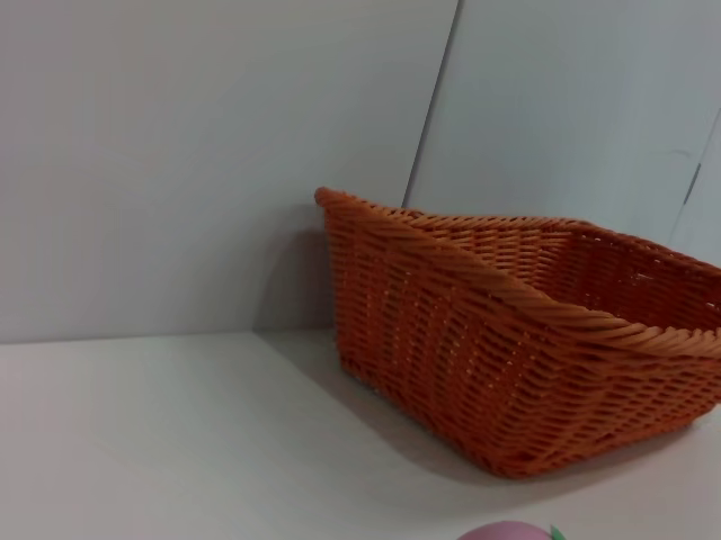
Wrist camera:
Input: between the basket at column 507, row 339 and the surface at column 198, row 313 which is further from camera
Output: My answer is the surface at column 198, row 313.
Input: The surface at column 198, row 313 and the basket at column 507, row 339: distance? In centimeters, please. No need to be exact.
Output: 22 centimeters
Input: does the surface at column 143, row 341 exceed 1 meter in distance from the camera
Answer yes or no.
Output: no
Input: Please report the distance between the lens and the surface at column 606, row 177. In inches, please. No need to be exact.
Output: The camera is 25 inches from the surface at column 606, row 177.
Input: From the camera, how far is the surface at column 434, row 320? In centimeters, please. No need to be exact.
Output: The camera is 38 centimeters from the surface at column 434, row 320.
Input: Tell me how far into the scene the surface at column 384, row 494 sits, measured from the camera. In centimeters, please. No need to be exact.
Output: 34 centimeters from the camera.
